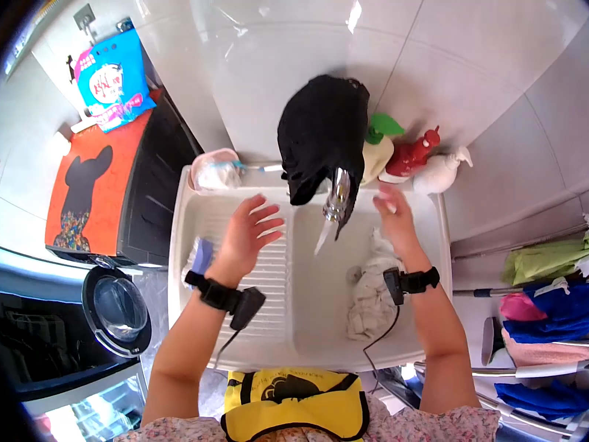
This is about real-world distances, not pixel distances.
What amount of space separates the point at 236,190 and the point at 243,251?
0.919 ft

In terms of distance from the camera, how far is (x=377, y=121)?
1.099 ft

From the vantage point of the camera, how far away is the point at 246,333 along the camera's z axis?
0.517m

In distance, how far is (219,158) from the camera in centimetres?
55.1

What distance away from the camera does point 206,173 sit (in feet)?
1.802

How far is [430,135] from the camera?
0.360 meters

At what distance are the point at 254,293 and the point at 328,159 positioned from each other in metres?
0.210

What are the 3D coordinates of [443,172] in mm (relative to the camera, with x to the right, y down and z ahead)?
(355, -117, 451)

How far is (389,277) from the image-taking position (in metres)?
0.375

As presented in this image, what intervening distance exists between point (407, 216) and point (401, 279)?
0.117 m

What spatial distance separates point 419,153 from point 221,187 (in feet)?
1.547

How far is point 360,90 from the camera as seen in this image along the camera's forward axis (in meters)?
0.236

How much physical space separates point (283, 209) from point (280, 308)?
275 mm

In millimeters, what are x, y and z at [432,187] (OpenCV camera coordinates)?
(356, -87, 502)

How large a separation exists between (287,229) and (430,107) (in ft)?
1.569

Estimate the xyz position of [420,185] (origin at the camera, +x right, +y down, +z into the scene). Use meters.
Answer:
(0.344, -0.097, 0.547)

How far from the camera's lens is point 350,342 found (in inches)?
24.60

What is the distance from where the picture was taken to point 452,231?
1.788 ft
